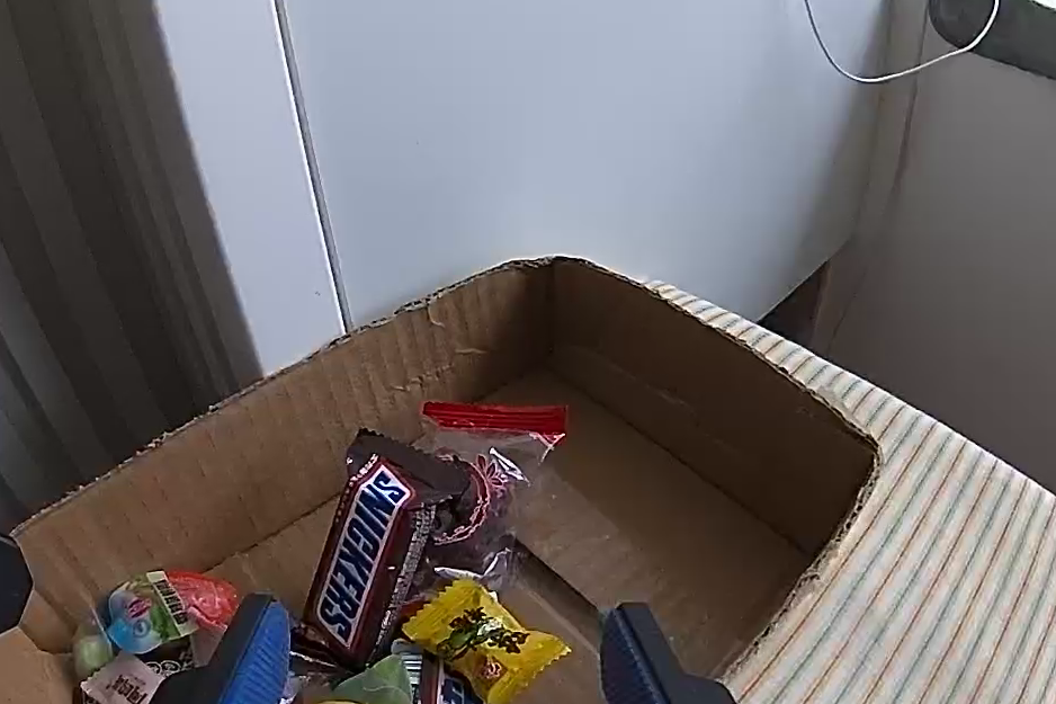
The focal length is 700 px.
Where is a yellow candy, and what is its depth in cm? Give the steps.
Position in the image: (486, 639)
Edges: (457, 671), (508, 609)
Size in pixels = √((508 − 457)² + (671 − 609)²) = 80 px
Real size ≈ 2.4 cm
Depth = focal length × real size / size in pixels = 700 × 2.4 / 80 = 21.0 cm
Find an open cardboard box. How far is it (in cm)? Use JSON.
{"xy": [717, 380], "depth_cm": 23.8}
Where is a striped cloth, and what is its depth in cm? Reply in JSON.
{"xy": [999, 627], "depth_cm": 19.3}
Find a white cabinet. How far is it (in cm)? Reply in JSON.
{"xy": [492, 8], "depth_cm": 22.4}
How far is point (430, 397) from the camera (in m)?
0.283
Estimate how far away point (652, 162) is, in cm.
34.1
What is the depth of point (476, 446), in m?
0.241
